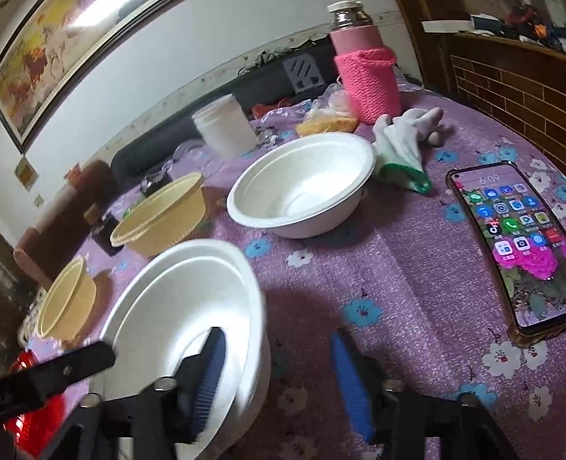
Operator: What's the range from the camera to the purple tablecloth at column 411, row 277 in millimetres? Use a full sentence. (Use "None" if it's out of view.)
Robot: Relative to the camera, the purple tablecloth at column 411, row 277 sits at a depth of 152 millimetres.
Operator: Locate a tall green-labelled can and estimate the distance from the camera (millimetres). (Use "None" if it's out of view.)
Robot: None
